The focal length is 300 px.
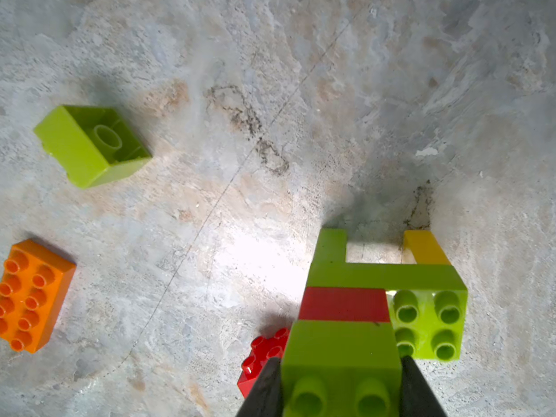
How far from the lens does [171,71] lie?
0.166 m

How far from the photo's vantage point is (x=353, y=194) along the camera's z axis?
0.537ft

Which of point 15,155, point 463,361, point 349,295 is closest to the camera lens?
point 349,295

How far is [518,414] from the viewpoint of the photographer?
0.589 ft

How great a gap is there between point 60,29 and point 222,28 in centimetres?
8.2

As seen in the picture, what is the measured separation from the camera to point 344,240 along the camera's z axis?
0.155m

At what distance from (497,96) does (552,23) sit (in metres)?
0.039

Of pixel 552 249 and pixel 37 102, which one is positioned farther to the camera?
pixel 37 102

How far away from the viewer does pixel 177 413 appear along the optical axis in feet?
0.755

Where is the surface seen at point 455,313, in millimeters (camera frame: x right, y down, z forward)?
(71, 40, 110)

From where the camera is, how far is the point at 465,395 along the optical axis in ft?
0.600

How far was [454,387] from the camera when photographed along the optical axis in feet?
0.600

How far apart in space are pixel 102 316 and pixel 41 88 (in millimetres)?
129

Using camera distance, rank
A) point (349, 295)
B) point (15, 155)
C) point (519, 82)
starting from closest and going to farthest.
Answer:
1. point (349, 295)
2. point (519, 82)
3. point (15, 155)

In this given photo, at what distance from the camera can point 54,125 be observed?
154 mm

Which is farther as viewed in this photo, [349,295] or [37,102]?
[37,102]

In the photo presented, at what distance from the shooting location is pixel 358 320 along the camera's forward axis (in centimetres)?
9.3

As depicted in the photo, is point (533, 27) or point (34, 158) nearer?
point (533, 27)

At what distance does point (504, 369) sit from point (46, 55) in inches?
12.38

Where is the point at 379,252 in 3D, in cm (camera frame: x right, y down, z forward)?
(6.1, 2.4, 16.9)

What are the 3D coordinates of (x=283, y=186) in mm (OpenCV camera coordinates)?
(5, -11, 171)

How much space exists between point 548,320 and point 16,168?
325mm

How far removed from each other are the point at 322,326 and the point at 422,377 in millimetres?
31
